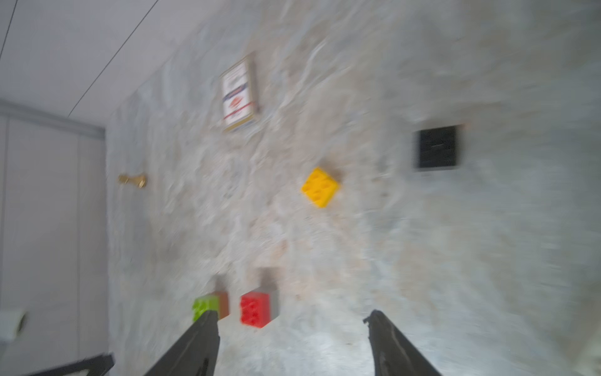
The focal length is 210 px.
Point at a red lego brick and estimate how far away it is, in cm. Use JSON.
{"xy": [255, 315], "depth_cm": 25.9}
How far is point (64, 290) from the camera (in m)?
0.534
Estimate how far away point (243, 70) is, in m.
0.313
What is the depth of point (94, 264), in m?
0.585
